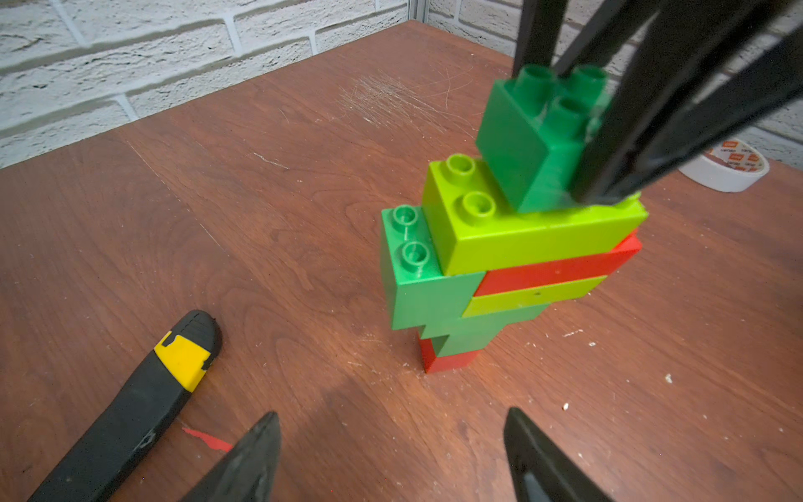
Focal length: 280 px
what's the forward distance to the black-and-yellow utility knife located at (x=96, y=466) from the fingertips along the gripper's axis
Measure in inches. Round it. 1
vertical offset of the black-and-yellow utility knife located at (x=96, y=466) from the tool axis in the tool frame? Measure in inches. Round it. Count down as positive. 3
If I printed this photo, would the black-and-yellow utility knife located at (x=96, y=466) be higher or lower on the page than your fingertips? lower
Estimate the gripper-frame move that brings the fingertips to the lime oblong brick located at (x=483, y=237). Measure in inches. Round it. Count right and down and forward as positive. 1, -2, 0
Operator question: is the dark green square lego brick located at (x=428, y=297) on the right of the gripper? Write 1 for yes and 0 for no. 1
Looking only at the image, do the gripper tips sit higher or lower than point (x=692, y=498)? higher
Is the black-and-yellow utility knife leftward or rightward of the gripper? left
